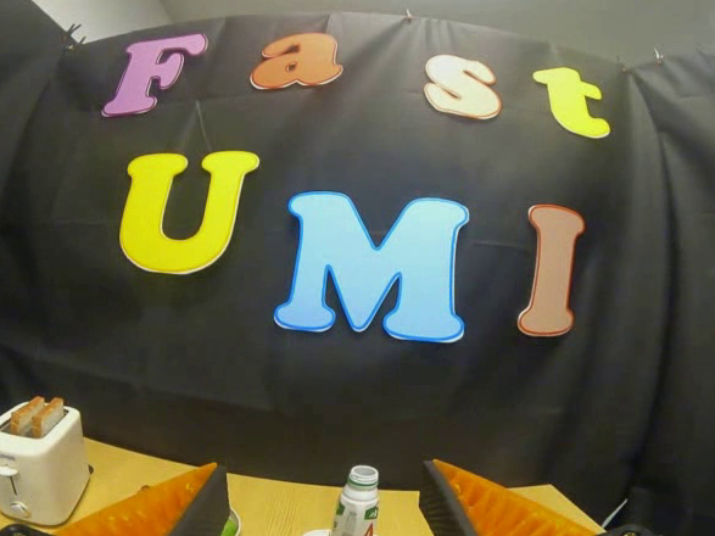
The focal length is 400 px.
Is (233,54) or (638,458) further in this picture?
(233,54)

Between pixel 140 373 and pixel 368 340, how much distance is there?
1.600 feet

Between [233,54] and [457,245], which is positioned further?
[233,54]

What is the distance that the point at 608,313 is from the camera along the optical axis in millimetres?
717

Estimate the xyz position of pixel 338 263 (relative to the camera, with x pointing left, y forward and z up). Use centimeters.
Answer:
(3.6, 74.4, 1.0)

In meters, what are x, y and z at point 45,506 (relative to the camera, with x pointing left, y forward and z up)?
(0.440, 0.328, -0.369)

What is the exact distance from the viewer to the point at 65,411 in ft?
1.643

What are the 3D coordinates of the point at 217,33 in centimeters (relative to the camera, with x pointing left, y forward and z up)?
(34.7, 83.4, 72.7)

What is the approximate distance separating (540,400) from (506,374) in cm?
10.6

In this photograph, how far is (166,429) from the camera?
712 mm

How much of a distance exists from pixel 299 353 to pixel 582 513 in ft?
2.278

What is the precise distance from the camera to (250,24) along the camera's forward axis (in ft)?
2.740

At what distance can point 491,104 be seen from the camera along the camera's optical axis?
789mm

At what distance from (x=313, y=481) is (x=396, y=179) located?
0.718 metres

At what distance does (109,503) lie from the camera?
45.9 cm

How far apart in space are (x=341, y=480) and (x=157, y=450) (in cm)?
41.2

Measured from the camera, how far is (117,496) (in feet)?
1.613

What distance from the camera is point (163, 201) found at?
77.1 centimetres

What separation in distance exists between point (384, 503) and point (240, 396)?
375 millimetres

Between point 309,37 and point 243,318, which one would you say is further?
point 309,37

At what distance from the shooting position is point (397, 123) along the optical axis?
78.3cm
